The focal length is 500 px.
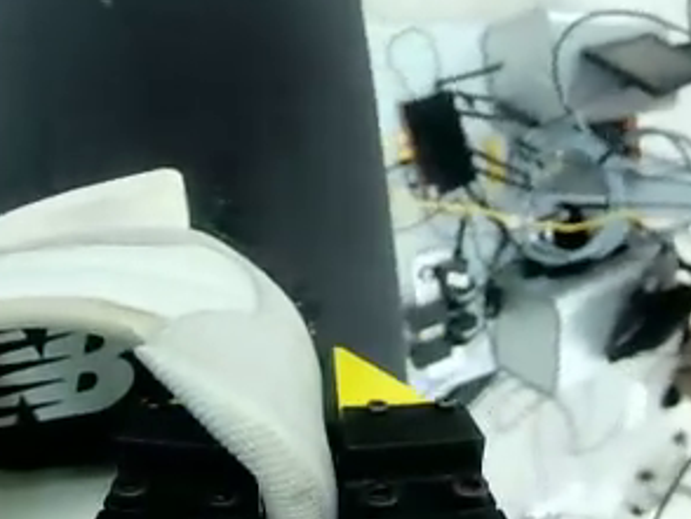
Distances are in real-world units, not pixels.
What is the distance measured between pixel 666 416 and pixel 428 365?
58.02 inches

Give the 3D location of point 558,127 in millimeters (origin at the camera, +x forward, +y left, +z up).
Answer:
(860, -409, 233)

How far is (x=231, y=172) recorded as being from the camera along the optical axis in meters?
0.212

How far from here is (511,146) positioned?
98.9 centimetres

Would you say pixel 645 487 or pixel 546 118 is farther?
pixel 645 487

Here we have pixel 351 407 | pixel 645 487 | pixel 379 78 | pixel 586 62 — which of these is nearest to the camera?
pixel 351 407

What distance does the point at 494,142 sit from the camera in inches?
39.12

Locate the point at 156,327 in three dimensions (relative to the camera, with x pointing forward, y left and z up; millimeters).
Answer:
(83, 33, -13)

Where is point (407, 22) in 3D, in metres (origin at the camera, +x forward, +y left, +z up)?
(0.998, -0.145, 0.515)

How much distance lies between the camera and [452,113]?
3.119 ft

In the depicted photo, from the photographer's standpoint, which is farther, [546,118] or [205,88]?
[546,118]

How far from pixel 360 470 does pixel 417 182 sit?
0.905 m

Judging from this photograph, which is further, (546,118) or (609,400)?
(609,400)

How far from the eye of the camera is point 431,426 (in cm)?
9.1

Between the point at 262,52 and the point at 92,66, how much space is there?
77mm

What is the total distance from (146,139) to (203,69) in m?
0.040

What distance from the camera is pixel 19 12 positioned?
0.536ft

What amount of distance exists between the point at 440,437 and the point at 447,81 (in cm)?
95.4

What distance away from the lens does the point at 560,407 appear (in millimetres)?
1407

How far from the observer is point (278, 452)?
78 mm

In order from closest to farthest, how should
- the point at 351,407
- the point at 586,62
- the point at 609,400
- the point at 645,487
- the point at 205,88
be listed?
1. the point at 351,407
2. the point at 205,88
3. the point at 586,62
4. the point at 609,400
5. the point at 645,487

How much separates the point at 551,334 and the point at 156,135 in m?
0.891

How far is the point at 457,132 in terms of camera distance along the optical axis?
3.155ft
